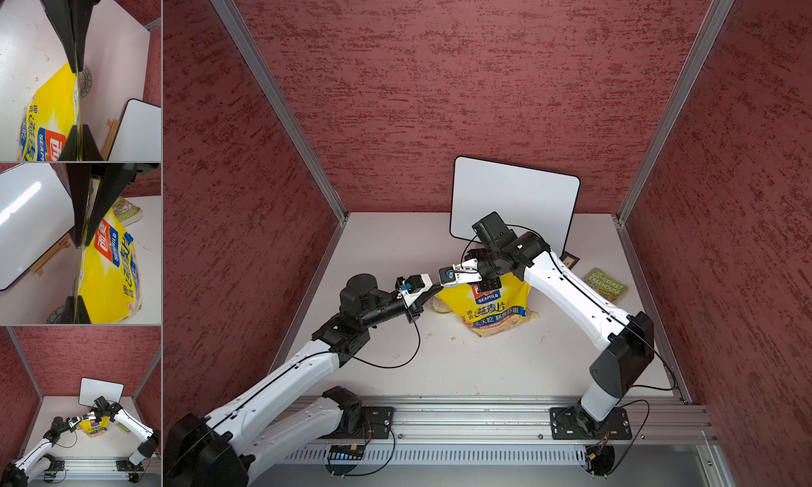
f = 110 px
TCP correction for the breakfast bowl at column 51, row 320 (millimeters; count right and down as positive)	[-54, +194]
TCP approach offset of the breakfast bowl at column 51, row 320 (millimeters)	91
